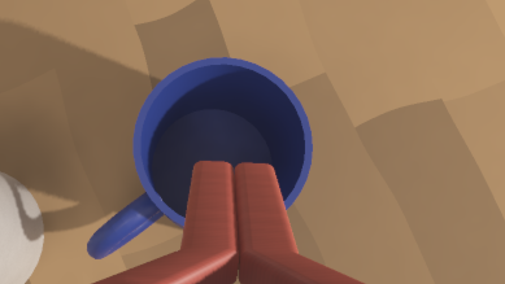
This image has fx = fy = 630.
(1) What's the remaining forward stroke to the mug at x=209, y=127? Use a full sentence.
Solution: Depth-wise, along the approach, the mug at x=209, y=127 lies in front of the fingers by 186 millimetres.
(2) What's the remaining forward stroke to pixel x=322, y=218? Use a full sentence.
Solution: Depth-wise, along the approach, pixel x=322, y=218 lies in front of the fingers by 160 millimetres.
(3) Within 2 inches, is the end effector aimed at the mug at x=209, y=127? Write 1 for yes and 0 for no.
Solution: 0
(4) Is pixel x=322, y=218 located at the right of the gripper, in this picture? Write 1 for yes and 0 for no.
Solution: 1
